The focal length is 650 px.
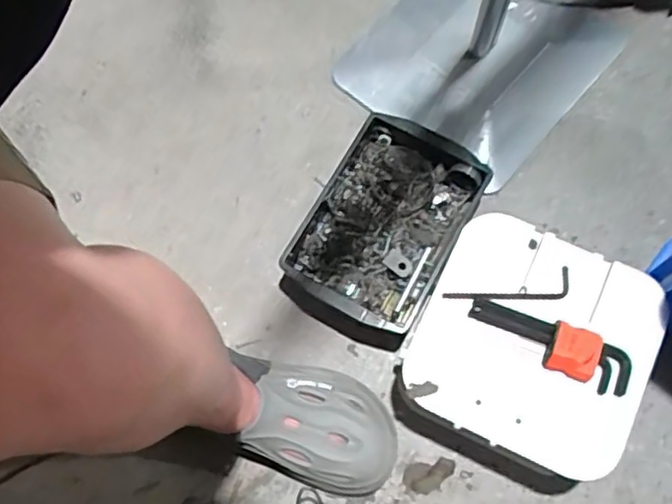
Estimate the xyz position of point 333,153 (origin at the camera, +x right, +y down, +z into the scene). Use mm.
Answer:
(-4, -138, 908)

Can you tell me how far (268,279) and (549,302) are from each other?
351mm

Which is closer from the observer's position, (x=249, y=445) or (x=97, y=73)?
(x=249, y=445)

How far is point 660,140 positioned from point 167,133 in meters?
0.705

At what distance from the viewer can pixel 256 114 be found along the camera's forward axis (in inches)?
36.07

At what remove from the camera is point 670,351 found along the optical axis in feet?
2.467

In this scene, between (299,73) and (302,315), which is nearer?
(302,315)

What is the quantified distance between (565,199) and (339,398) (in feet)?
1.309

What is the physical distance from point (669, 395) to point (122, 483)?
66.9 centimetres

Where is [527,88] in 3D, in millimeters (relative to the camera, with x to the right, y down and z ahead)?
(267, -228, 903)

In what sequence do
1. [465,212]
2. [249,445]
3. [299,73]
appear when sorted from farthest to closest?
[299,73] → [465,212] → [249,445]

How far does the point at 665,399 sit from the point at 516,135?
1.321 ft

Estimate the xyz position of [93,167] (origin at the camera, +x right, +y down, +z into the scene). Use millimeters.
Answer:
(-335, -117, 894)

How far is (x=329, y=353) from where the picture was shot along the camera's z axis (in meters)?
0.817

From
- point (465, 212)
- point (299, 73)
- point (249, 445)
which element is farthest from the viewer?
point (299, 73)

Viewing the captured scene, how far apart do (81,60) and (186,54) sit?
0.162 m

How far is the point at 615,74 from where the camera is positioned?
0.937 metres

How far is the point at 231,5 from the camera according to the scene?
3.289 ft

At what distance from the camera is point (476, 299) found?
71.7cm

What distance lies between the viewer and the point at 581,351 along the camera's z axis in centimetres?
67.8

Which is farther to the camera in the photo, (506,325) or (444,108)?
(444,108)

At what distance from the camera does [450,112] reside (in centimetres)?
90.1

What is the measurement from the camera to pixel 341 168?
0.841 meters
